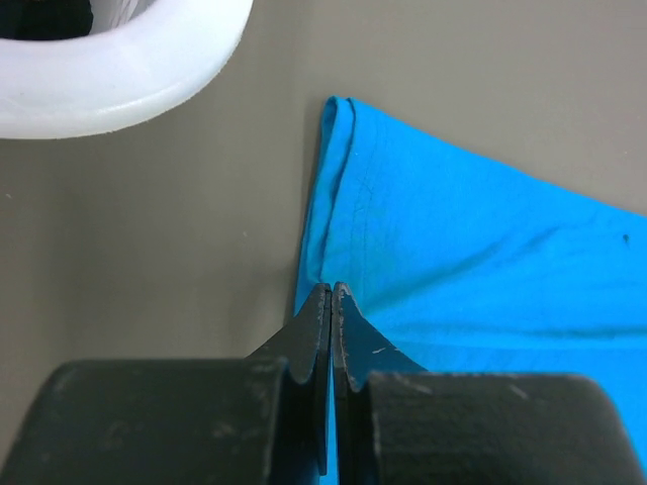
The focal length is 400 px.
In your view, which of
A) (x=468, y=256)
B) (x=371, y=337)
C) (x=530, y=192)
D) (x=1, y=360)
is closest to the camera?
(x=371, y=337)

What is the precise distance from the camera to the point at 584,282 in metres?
0.27

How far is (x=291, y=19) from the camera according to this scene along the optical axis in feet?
0.64

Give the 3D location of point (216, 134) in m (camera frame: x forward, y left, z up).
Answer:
(0.172, 0.049, 0.047)

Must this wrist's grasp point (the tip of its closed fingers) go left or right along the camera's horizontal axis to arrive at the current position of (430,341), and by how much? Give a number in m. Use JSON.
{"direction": "right", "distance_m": 0.054}

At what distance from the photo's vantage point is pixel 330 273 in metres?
0.19

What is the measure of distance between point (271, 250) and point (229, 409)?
0.15 metres

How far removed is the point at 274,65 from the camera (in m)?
0.19

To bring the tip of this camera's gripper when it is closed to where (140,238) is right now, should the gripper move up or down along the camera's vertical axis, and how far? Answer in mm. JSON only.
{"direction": "up", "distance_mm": 21}

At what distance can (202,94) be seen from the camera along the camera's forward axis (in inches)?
6.76

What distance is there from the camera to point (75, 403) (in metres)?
0.03

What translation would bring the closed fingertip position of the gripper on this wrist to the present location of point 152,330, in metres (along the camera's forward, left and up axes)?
(0.003, 0.069, -0.015)

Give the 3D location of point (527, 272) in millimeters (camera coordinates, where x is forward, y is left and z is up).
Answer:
(248, -125, -18)

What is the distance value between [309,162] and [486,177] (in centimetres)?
11.6

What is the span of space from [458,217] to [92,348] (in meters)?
0.19

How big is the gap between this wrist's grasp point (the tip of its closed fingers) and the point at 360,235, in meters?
0.06

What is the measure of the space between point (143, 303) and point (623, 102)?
15.44 inches

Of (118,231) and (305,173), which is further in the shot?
(305,173)

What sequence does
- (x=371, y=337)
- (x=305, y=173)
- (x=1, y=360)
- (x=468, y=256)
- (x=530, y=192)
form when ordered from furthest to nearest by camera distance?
(x=530, y=192) > (x=468, y=256) > (x=305, y=173) > (x=1, y=360) > (x=371, y=337)

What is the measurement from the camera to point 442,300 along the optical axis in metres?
0.22

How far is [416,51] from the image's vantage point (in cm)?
23.1

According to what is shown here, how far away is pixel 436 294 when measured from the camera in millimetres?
216

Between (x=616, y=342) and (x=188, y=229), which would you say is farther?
(x=616, y=342)

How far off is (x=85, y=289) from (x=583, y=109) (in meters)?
0.35

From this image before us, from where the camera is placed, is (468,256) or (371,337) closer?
(371,337)

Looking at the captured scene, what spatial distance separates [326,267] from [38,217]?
0.377 feet

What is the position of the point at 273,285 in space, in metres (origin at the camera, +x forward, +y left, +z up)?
(0.175, 0.024, -0.019)
